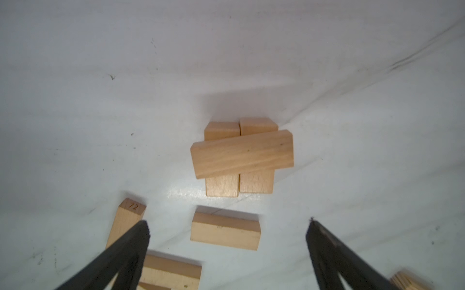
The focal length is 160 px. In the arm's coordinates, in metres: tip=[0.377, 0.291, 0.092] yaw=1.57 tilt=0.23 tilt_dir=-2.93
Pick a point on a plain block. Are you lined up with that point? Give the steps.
Plain block: at (217, 230)
Going straight down, the gripper lands at: (228, 184)
Gap right in the picture: about -0.013 m
Gap up in the picture: about -0.061 m
Picture right, in the arm's axes = (cos(yaw), sin(yaw)) = (cos(1.57), sin(1.57)) = (0.001, 1.000)
Picture up, in the arm's axes = (-sin(yaw), cos(yaw)) = (-1.000, 0.001)
Move = gap right * picture right + gap up * picture up = -0.013 * (0.001, 1.000) + (-0.061) * (-1.000, 0.001) = (0.061, -0.013) m
New position = tip + move = (0.377, 0.291) + (0.061, -0.013) = (0.438, 0.278) m
Distance to move = sqrt(0.061^2 + (-0.013)^2) = 0.062 m
Lined up (within 0.02 m)? 0.062 >= 0.02, so no
